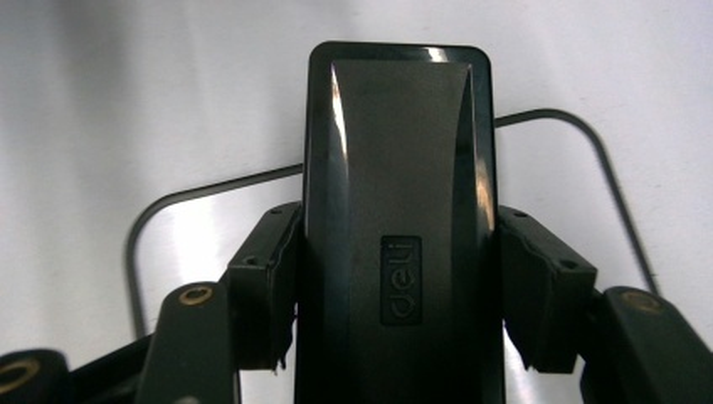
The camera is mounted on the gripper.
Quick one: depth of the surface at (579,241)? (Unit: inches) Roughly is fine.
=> 5
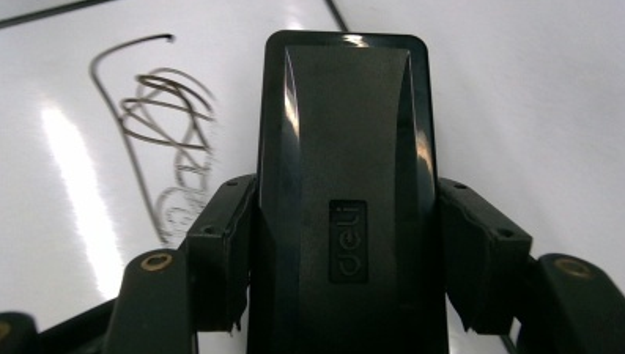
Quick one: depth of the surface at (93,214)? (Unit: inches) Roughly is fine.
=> 4
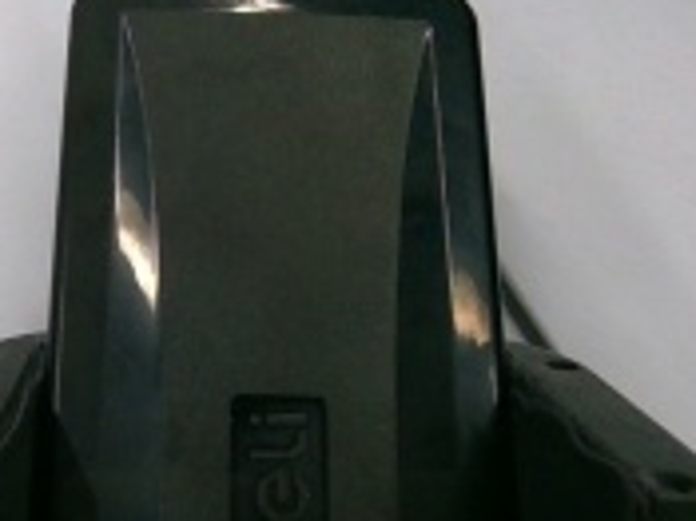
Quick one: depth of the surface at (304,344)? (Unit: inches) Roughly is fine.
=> 3
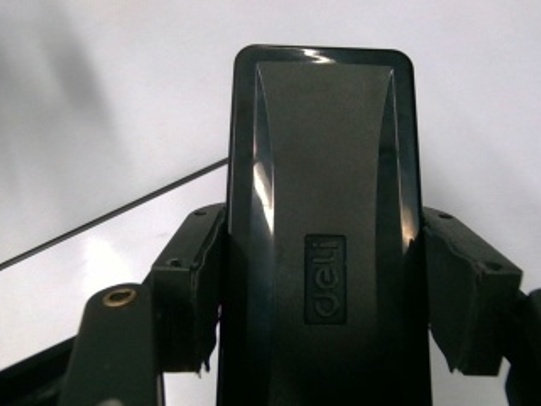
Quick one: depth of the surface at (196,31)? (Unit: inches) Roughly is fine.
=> 9
